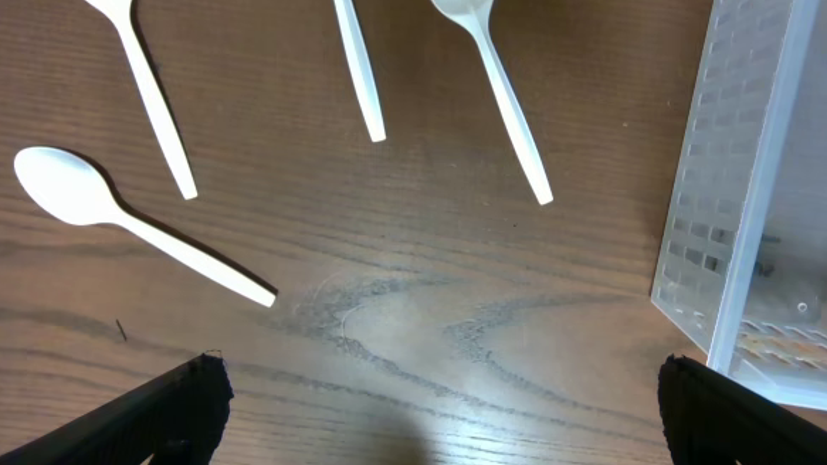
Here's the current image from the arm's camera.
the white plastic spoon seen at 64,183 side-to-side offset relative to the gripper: Left: 21.6 cm
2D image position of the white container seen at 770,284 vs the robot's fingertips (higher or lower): Higher
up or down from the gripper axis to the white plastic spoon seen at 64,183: Down
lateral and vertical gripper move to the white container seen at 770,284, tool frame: Right: 19.6 cm and down: 8.0 cm
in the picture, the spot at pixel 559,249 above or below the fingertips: Above
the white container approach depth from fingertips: 15.4 cm
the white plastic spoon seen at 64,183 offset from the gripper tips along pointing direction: 17.5 cm
